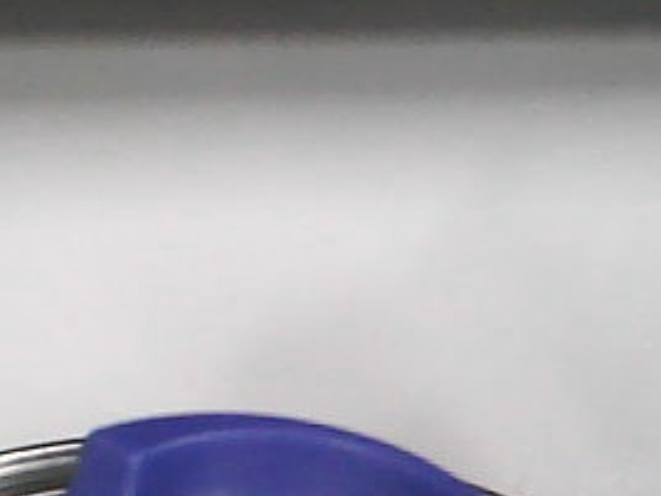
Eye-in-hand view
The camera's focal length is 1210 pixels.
How much distance separates the camera from the spot at column 376, row 13 in mm? Number only.
Answer: 376
Give the 3D distance separating the spot at column 440, row 408 and the spot at column 205, row 151. I need it in mm. Number only.
Answer: 129
So is the spot at column 260, row 396 further from the camera than 1000 mm, would you say? Write 1 for yes and 0 for no.
Answer: 0
Can you tell me whether the spot at column 205, row 151 or the spot at column 440, row 408 is closer to the camera?
Answer: spot at column 205, row 151
Camera-wise, the spot at column 339, row 250 or the spot at column 18, row 45, which is closer?
Answer: spot at column 18, row 45
The spot at column 270, row 252 is how far from the camera in mm? Number only.
Answer: 393
How long would a straight line from the spot at column 339, row 250 to the spot at column 270, row 252 be in mm? Number only.
Answer: 23
